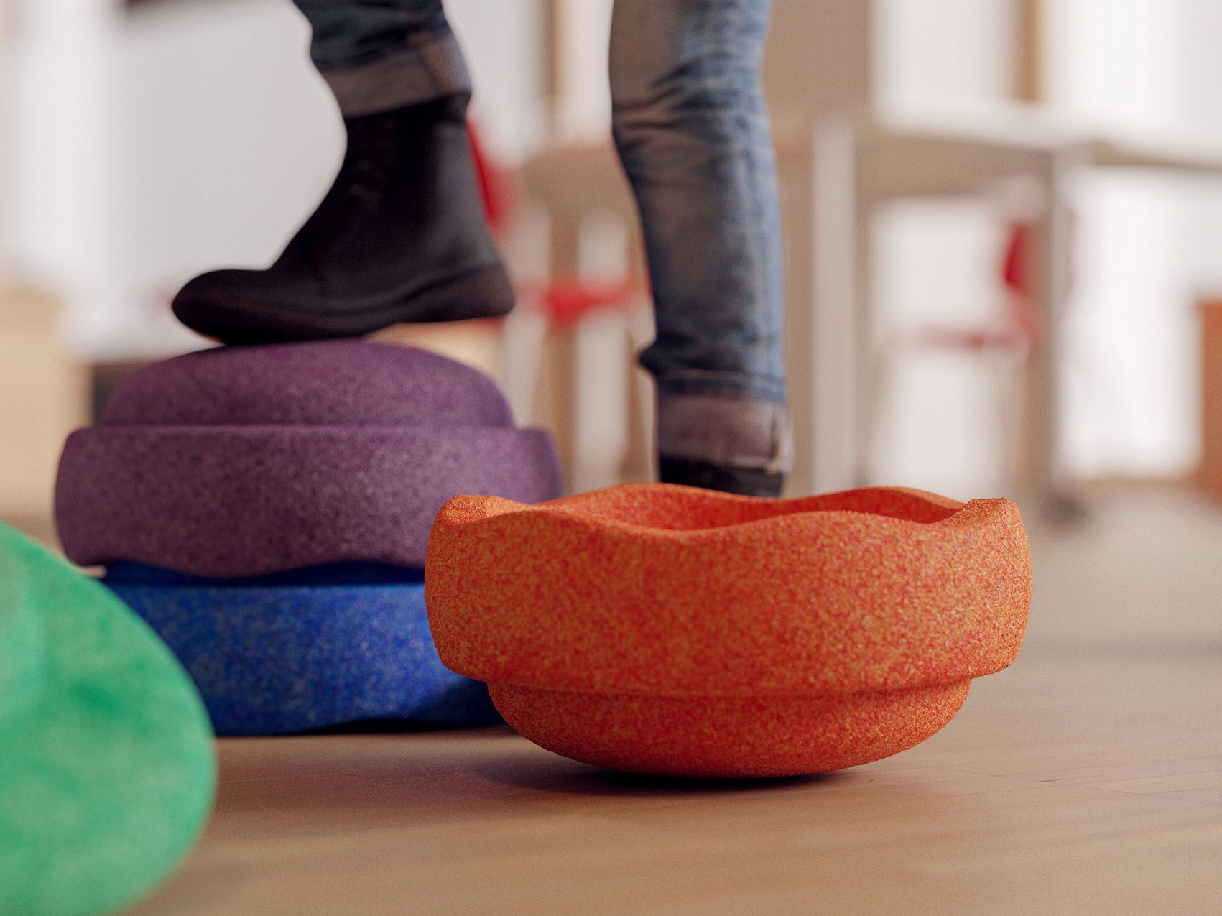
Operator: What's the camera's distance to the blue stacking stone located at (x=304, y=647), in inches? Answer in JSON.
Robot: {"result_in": 49.1}
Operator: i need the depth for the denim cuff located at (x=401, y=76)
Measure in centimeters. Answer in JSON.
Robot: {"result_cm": 134.9}
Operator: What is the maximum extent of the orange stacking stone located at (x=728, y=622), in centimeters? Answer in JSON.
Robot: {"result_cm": 26.3}
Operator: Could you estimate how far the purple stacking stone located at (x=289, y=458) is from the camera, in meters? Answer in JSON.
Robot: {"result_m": 1.238}
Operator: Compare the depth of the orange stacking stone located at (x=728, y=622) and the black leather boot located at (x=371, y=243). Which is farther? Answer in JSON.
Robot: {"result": "black leather boot"}
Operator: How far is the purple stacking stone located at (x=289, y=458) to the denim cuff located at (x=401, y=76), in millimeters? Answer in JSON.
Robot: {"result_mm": 251}
